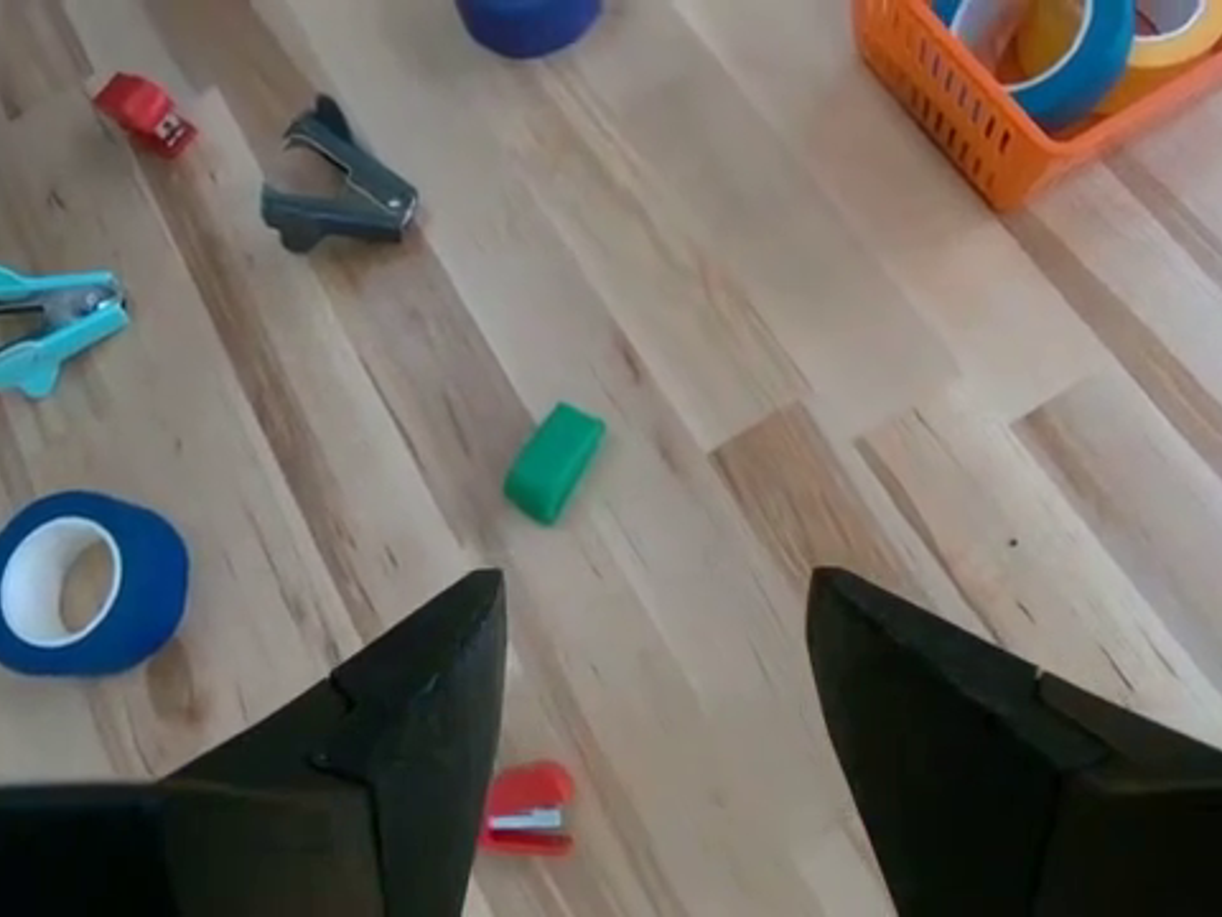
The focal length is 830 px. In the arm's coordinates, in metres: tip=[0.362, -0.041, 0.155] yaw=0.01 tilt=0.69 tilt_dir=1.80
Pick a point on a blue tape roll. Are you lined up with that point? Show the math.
Blue tape roll: at (75, 520)
Where the gripper would land, going straight down: (715, 675)
Gap right in the picture ≈ -0.213 m
Gap up in the picture ≈ 0.049 m
Picture right, in the arm's axes = (cos(yaw), sin(yaw)) = (cos(0.01), sin(0.01)) = (1.000, 0.010)
Picture up, in the arm's axes = (-sin(yaw), cos(yaw)) = (-0.010, 1.000)
Move = gap right × picture right + gap up × picture up = -0.213 × (1.000, 0.010) + 0.049 × (-0.010, 1.000) = (-0.213, 0.047) m
Target = tip + move = (0.362, -0.041) + (-0.213, 0.047) = (0.149, 0.006) m
Length of the move = √((-0.213)² + 0.047²) = 0.218 m
Lined up (within 0.02 m)? 0.218 ≥ 0.02, so no
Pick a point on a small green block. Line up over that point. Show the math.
Small green block: at (556, 457)
Where the gripper would land, going straight down: (715, 675)
Gap right in the picture ≈ -0.048 m
Gap up in the picture ≈ 0.068 m
Picture right, in the arm's axes = (cos(yaw), sin(yaw)) = (cos(0.01), sin(0.01)) = (1.000, 0.010)
Picture up, in the arm's axes = (-sin(yaw), cos(yaw)) = (-0.010, 1.000)
Move = gap right × picture right + gap up × picture up = -0.048 × (1.000, 0.010) + 0.068 × (-0.010, 1.000) = (-0.049, 0.068) m
Target = tip + move = (0.362, -0.041) + (-0.049, 0.068) = (0.313, 0.027) m
Length of the move = √((-0.049)² + 0.068²) = 0.084 m
Already lined up (within 0.02 m)? 0.084 ≥ 0.02, so no
